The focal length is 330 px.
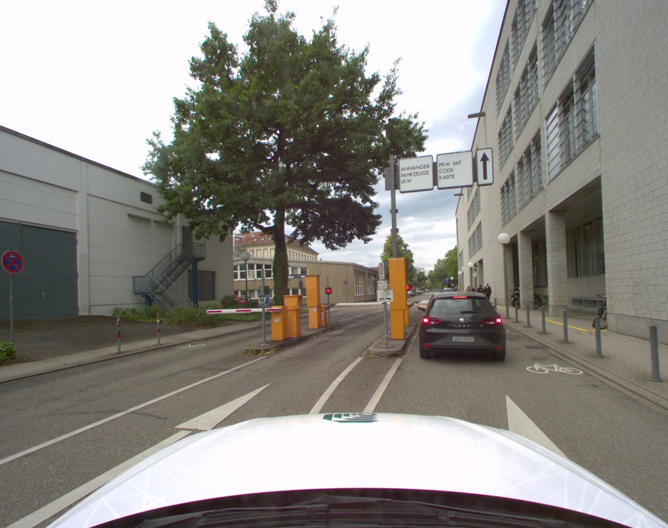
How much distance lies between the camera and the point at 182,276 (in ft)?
76.8

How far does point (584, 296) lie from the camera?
17.1m

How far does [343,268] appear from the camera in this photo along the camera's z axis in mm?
39390

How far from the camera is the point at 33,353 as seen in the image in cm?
934

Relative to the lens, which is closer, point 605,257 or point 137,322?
point 605,257

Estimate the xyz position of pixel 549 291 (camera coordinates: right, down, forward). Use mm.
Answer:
(9891, 1245, 14692)

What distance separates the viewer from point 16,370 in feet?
24.9

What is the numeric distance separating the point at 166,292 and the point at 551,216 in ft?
73.9

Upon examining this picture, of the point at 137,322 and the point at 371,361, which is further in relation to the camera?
the point at 137,322

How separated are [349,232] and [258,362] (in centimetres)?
1828

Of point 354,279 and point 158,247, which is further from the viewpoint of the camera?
point 354,279

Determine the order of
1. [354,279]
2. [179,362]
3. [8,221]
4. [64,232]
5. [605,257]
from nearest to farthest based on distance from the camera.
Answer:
[179,362] < [605,257] < [8,221] < [64,232] < [354,279]

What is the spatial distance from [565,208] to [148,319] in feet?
65.8

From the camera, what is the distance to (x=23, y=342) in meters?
10.4

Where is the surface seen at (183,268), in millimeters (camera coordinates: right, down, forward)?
(-9764, 319, 21890)

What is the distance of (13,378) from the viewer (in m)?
6.93

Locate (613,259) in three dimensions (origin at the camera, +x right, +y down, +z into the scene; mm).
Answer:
(8154, -120, 9333)

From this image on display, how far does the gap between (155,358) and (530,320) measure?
45.4ft

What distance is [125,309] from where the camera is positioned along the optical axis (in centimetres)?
1920

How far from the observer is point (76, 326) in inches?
537

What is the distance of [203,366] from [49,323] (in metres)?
11.1

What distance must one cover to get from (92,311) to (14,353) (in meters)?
9.92

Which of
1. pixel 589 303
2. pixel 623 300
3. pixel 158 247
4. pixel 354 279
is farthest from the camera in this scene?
pixel 354 279
